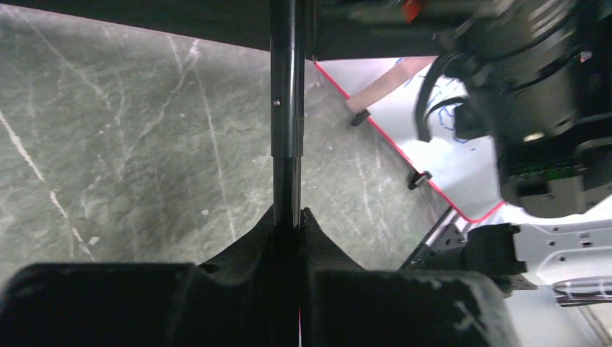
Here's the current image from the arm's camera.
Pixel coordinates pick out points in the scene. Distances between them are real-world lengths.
For the log: distance between point (208, 81) and point (177, 176)? -> Around 15.2 cm.
Work out how far point (208, 81) is from the camera's viewpoint. -> Around 43.9 cm.
Which sits closer to the camera, point (327, 77) or point (585, 203), in this frame? -> Point (585, 203).
